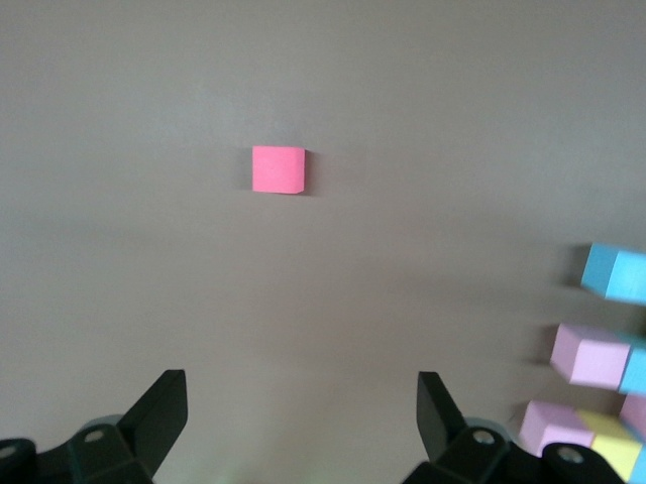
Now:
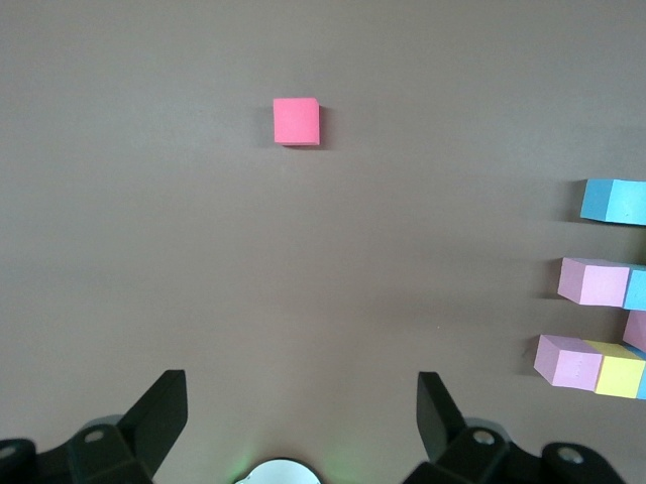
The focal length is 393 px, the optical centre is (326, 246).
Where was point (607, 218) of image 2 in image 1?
[608, 290]
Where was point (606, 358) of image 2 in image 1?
[597, 436]
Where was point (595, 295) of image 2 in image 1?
[588, 373]
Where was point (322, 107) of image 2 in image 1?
[308, 152]
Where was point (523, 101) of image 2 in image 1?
[525, 155]
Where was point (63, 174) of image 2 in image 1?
[45, 204]
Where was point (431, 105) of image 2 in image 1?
[424, 154]
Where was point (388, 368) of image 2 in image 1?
[365, 421]
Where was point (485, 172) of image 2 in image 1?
[479, 229]
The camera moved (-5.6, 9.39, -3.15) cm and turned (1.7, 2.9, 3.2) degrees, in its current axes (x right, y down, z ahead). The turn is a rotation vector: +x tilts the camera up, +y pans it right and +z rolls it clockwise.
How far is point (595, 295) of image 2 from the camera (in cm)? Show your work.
Match in image 1: (588, 373)
Lens distortion: small
Corrected for the turn = (588, 373) rotated by (-1.7, -2.9, -3.2) degrees = (569, 368)
Parallax in y = 368 - 295 = 73 px
Pixels from centre = 368 - 246 = 122 px
Depth = (focal length × move down - pixels from centre × move ahead) / parallax = (393 × 9.39 - 122 × (-3.15)) / 73 = (3690.27 - (-384.3)) / 73 = 4074.57 / 73 = 55.8 cm
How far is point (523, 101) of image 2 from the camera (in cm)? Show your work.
Match in image 1: (525, 155)
Lens distortion: small
Corrected for the turn = (525, 155) rotated by (-1.7, -2.9, -3.2) degrees = (495, 159)
Parallax in y = 159 - 101 = 58 px
Pixels from centre = 159 - 246 = -87 px
Depth = (focal length × move down - pixels from centre × move ahead) / parallax = (393 × 9.39 - (-87) × (-3.15)) / 58 = (3690.27 - 274.05) / 58 = 3416.22 / 58 = 58.9 cm
